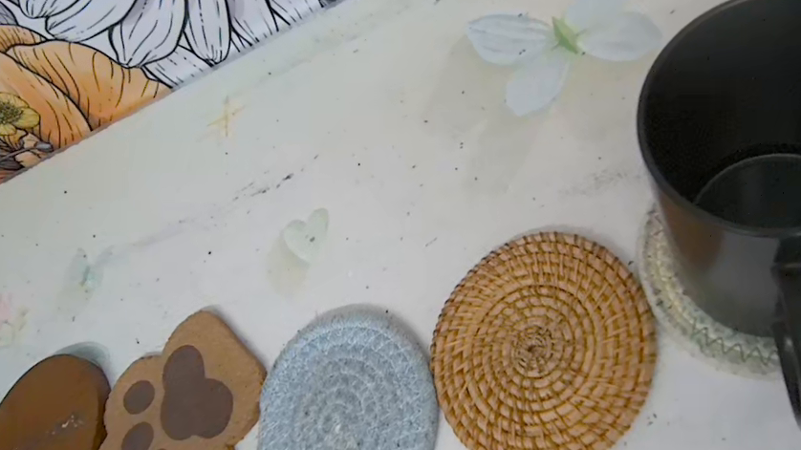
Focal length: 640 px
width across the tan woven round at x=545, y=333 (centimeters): 10.6
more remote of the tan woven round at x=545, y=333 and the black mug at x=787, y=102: tan woven round
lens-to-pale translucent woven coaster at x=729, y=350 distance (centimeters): 26.3
